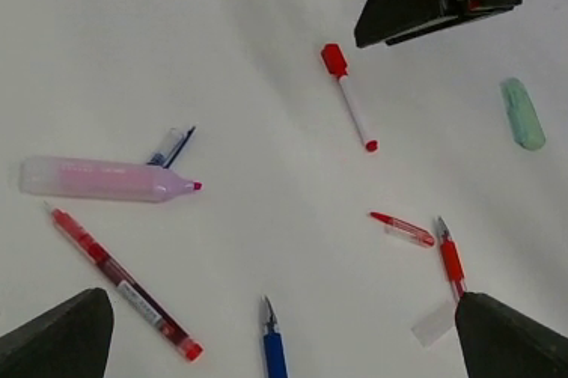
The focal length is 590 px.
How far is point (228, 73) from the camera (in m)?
0.45
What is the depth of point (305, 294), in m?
0.37
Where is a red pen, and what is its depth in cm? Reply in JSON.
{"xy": [448, 249], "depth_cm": 42.6}
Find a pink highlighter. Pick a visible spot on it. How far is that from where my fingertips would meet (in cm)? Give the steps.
Where the fingertips would meet: at (290, 312), depth ≈ 14.9 cm
Pink highlighter: at (45, 176), depth ≈ 33.8 cm
Forward = object depth - fingertip depth = 33.8 - 14.9 = 18.9 cm
Right of the fingertips ≈ -14.4 cm
Down from the fingertips ≈ -5.3 cm
Distance = √(forward² + right² + down²) = √(18.9² + (-14.4)² + (-5.3)²) = 24.3 cm
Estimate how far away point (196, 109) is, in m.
0.41
